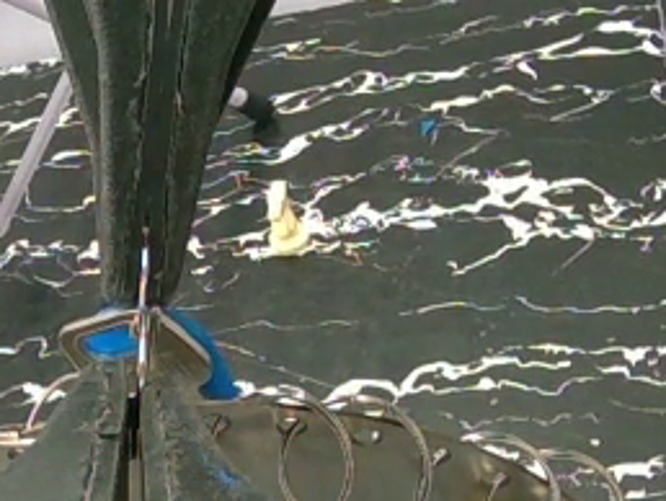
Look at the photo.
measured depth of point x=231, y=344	57.7 cm
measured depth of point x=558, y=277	55.9 cm
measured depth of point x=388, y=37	76.8 cm
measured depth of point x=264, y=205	66.2 cm
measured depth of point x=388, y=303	57.1 cm
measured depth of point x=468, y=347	53.8 cm
